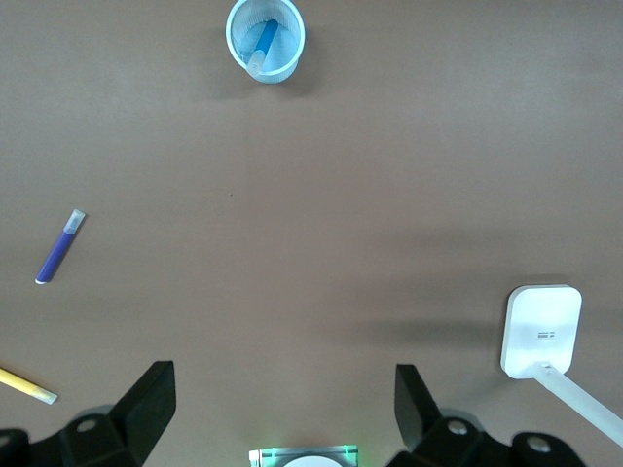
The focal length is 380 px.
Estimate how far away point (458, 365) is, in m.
0.662
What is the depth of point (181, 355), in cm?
62.7
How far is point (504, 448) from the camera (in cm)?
10.3
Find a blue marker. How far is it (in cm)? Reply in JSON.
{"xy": [65, 237], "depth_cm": 56.1}
